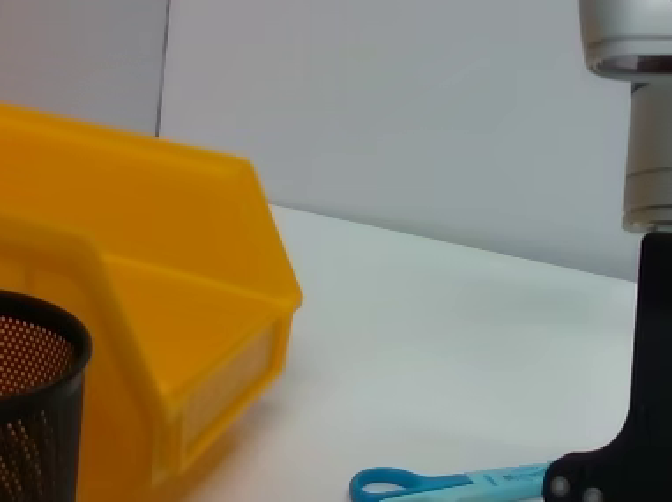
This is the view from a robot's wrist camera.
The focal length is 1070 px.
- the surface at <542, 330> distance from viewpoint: 0.672m
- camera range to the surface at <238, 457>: 0.476m
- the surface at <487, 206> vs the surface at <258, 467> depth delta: 0.348m
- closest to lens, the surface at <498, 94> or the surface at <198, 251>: the surface at <198, 251>
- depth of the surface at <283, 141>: 0.835m
